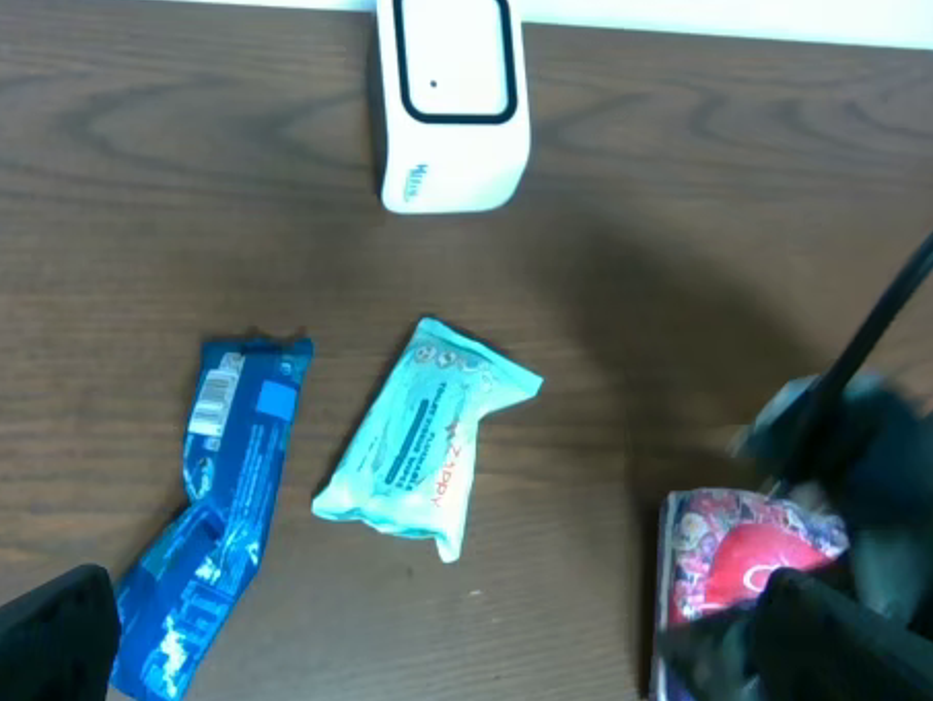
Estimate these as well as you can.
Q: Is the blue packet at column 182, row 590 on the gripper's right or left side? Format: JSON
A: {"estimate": "left"}
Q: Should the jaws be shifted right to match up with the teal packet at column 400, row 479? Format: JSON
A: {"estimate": false}
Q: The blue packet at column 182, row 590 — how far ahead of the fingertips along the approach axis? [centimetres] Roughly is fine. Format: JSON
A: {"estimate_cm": 16}
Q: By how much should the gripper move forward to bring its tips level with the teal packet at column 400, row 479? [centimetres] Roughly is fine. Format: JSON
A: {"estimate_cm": 22}
